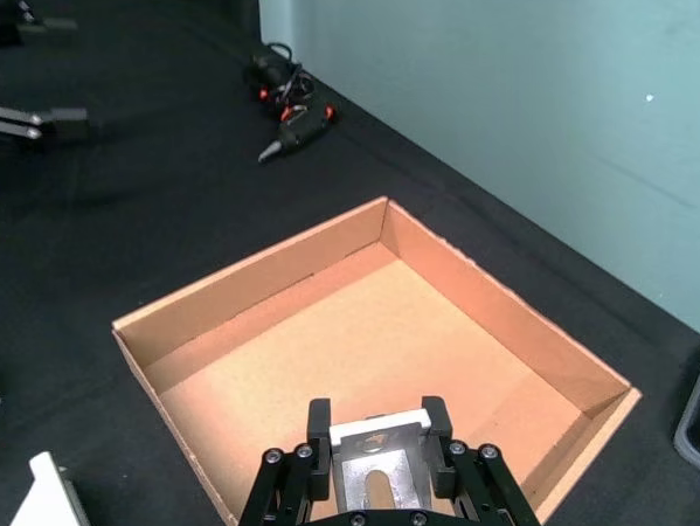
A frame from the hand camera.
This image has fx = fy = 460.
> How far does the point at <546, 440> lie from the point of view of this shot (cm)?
26.6 centimeters.
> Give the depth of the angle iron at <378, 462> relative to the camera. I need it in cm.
Depth: 15.6 centimeters.
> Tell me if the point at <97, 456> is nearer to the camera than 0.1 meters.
no
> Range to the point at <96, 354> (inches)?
It's roughly 10.4 inches from the lens.
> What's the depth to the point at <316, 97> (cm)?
It's about 46.1 centimeters away.
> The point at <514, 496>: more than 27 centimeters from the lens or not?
no
